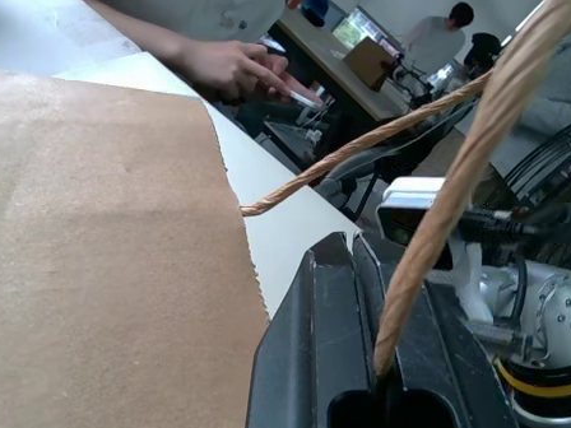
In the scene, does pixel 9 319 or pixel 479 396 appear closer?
pixel 479 396

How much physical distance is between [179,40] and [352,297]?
72.8 cm

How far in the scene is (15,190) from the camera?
13.7 centimetres

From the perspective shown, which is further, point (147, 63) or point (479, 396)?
point (147, 63)

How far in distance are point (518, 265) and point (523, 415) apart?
116mm

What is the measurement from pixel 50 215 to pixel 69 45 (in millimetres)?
425

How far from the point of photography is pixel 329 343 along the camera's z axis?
0.205ft

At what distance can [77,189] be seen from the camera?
14.5 cm

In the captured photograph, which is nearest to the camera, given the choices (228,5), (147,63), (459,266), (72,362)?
(72,362)

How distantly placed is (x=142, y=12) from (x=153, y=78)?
0.232 meters

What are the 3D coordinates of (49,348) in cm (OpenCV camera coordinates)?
(-5.1, 2.9, 10.9)

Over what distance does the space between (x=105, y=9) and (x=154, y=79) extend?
16.1cm

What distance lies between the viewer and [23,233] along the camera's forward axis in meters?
0.127

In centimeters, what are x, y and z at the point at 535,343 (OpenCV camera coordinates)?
(16.9, 8.8, 32.8)

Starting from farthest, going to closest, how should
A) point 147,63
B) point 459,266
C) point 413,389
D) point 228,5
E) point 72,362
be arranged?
point 228,5 > point 147,63 > point 459,266 > point 72,362 > point 413,389

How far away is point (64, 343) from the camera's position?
0.365ft

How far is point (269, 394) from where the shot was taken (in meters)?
0.058

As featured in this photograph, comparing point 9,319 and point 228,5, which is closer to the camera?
point 9,319

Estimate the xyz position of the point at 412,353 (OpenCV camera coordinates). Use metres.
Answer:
(0.016, 0.017, 0.061)

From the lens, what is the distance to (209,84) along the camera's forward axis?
2.444 feet

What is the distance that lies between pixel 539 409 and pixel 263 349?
356mm

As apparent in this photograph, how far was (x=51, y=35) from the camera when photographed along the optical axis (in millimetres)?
485

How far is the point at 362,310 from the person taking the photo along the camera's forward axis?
0.226 feet
